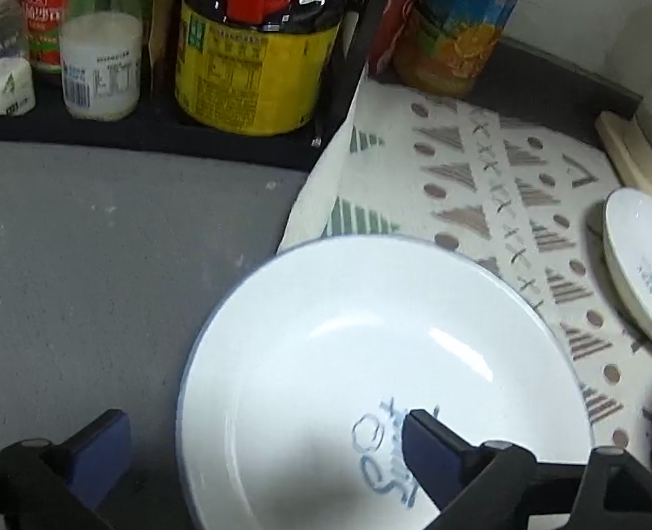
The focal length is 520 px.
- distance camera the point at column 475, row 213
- 360 mm
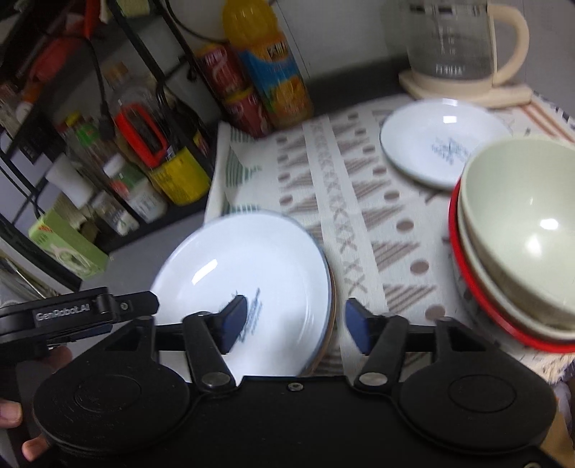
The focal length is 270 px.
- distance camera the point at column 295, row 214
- 313 mm
